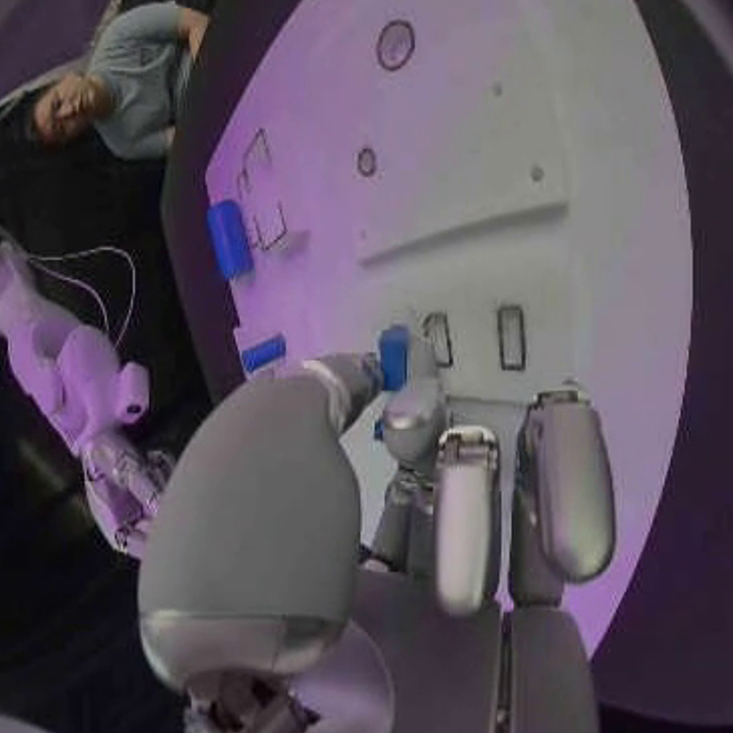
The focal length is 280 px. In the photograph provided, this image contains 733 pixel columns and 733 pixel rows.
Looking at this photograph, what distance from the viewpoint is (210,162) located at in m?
0.260

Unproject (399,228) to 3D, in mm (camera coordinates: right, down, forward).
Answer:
(17, -56, 133)

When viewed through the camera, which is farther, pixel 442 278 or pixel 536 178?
pixel 442 278

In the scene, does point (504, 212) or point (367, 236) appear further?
point (367, 236)

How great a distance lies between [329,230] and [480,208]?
0.320 feet

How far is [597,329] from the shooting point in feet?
0.295

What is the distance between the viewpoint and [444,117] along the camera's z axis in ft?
0.331

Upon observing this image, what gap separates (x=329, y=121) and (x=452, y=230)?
0.092 meters

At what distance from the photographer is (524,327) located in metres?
0.107

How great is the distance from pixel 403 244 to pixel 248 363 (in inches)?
5.76

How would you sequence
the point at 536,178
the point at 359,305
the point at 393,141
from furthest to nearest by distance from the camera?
1. the point at 359,305
2. the point at 393,141
3. the point at 536,178

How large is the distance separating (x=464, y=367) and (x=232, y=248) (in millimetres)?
215

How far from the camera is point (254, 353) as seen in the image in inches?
8.45

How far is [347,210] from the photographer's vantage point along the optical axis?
15.3cm

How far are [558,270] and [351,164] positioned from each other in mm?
112

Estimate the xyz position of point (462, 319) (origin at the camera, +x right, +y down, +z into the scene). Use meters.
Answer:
(0.045, -0.019, 0.126)

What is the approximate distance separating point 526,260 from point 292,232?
0.469 ft

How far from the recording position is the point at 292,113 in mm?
155

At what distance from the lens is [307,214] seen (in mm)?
179

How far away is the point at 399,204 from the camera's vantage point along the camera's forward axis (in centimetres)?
12.9

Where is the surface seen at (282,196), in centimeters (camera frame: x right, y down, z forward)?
(-5.5, -9.4, 17.1)

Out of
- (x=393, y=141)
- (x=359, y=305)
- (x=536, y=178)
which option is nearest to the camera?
(x=536, y=178)

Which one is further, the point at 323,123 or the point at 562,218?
the point at 323,123
